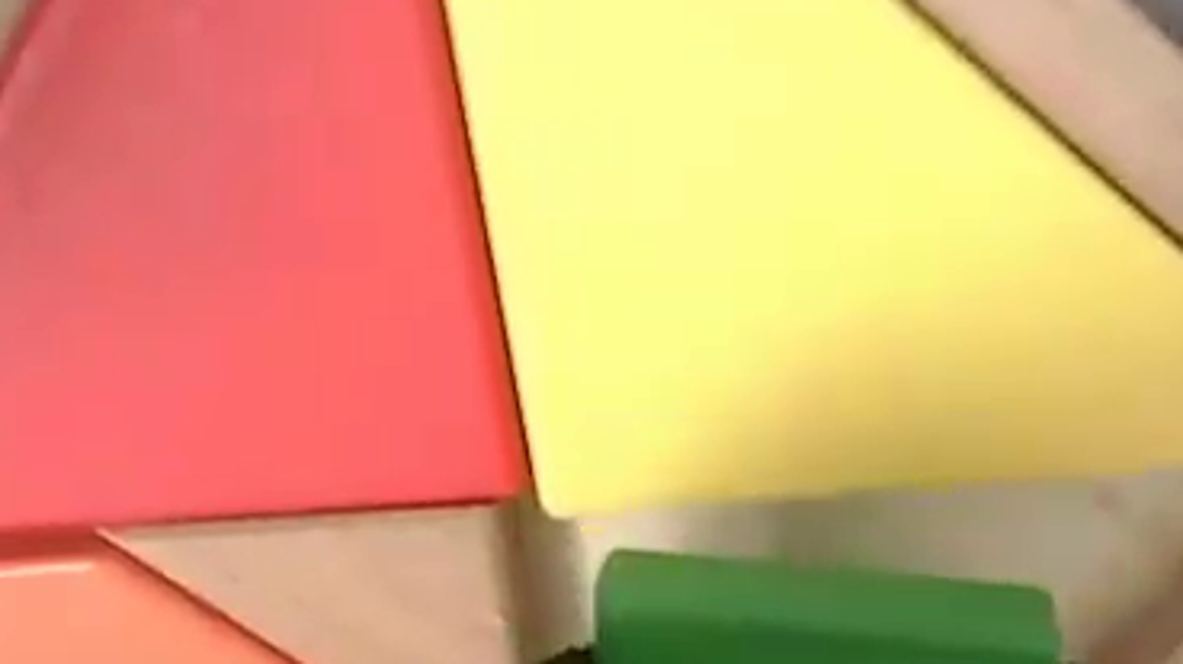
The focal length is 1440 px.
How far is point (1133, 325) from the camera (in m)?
0.115
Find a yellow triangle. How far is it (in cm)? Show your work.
Location: (803, 258)
Edge pixels: (535, 474), (932, 28)
Size in pixels = √((932 - 535)² + (474 - 28)²) = 597 px
True size ≈ 4.8 cm
Depth = focal length × true size / size in pixels = 1440 × 4.8 / 597 = 11.6 cm
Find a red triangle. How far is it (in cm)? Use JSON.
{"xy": [190, 283], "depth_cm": 11.5}
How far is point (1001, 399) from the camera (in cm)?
11.8
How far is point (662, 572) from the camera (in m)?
0.119
